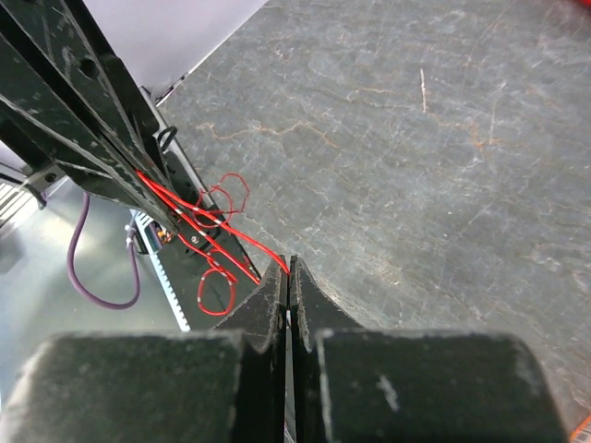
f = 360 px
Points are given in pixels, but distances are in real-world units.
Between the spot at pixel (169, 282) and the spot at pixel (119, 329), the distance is 10.5cm.
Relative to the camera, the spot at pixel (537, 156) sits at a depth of 37.5cm.
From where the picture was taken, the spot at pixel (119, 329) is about 52.1cm away.
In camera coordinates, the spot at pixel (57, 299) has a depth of 59.9cm.
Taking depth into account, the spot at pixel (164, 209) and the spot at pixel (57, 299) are 55.9cm apart.
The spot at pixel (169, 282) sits 51.2cm from the camera.
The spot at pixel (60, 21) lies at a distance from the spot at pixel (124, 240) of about 48.3cm.
